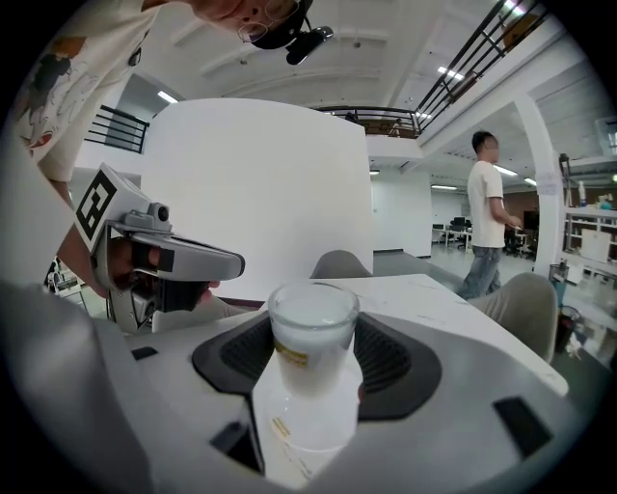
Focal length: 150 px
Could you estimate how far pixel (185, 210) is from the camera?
1.61 m

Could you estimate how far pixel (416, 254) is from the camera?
4.01 m

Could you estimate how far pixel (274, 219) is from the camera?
1.49 m

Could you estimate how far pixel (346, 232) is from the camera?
1.43 m

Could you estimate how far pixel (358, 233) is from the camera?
1.41 m

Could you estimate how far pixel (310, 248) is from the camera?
1.49 m

